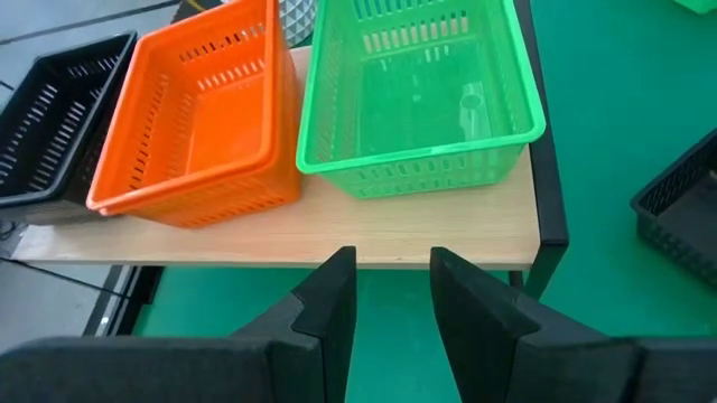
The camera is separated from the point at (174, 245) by 25.3 centimeters.
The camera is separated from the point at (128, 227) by 27.6 centimeters.
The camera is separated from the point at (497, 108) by 20.5 centimeters.
